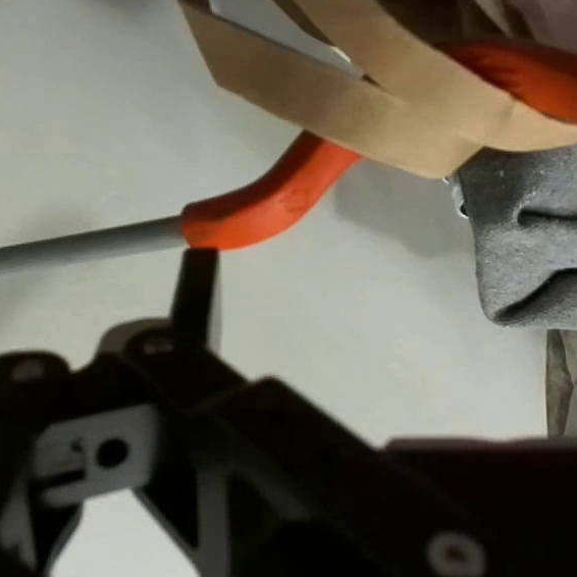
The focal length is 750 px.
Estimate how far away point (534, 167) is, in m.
0.308
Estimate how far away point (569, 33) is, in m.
0.269
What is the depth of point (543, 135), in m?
0.198
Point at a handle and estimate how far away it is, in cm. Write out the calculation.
Location: (238, 218)
Edge pixels: (191, 246), (345, 149)
Size in pixels = sqrt((345 - 191)^2 + (246 - 149)^2) = 182 px
Real size: about 4.9 cm
Depth = focal length * real size / size in pixels = 750 * 4.9 / 182 = 20.2 cm
